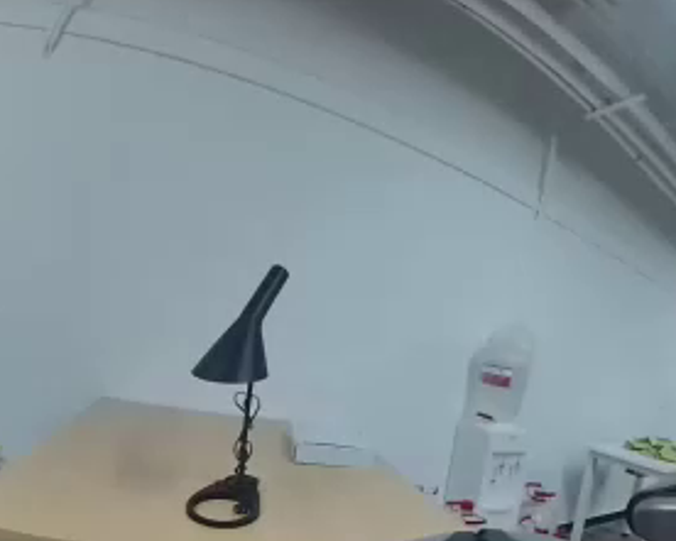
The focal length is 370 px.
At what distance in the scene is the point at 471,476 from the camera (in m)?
1.527

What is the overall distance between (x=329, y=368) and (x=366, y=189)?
0.839m

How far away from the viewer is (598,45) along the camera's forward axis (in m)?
1.904

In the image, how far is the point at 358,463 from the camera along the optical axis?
105.0 cm

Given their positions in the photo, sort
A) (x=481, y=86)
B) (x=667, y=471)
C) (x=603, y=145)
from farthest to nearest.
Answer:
(x=603, y=145), (x=481, y=86), (x=667, y=471)

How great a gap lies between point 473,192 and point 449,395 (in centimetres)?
112.2

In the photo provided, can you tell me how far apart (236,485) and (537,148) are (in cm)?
239.2

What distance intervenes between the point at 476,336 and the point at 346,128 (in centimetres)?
123.9

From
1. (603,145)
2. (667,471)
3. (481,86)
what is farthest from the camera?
(603,145)

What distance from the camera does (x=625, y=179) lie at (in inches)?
94.41

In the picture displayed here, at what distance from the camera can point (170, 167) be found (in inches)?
61.38

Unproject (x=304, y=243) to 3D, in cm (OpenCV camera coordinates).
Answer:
(-14.4, -11.7, 167.1)

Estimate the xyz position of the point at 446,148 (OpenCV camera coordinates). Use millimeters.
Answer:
(551, -676, 1929)

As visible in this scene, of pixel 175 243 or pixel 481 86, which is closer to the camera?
pixel 175 243

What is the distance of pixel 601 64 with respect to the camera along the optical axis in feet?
5.009

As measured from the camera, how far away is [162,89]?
5.175 feet

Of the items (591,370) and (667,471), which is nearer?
(667,471)

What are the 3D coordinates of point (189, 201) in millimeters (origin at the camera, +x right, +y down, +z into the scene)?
(-602, -281, 1567)

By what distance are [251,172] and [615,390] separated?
278.8 centimetres

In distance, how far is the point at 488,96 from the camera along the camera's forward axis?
6.747ft

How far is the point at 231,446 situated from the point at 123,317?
708 millimetres

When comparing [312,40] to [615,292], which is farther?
[615,292]

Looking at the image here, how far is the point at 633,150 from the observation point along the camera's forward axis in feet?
6.345
